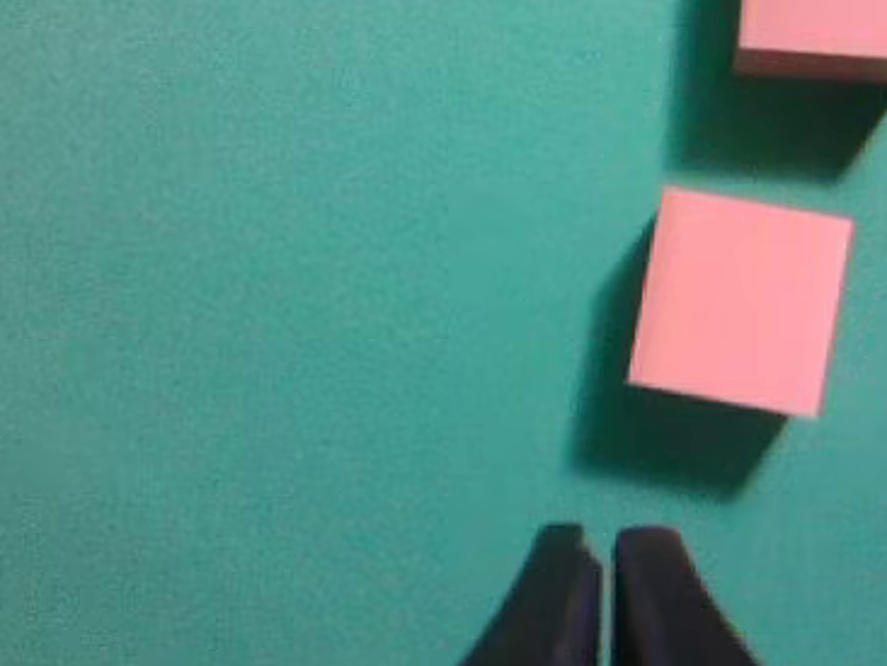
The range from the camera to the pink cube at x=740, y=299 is 0.19 metres.
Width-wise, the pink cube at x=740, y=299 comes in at 0.03 metres.
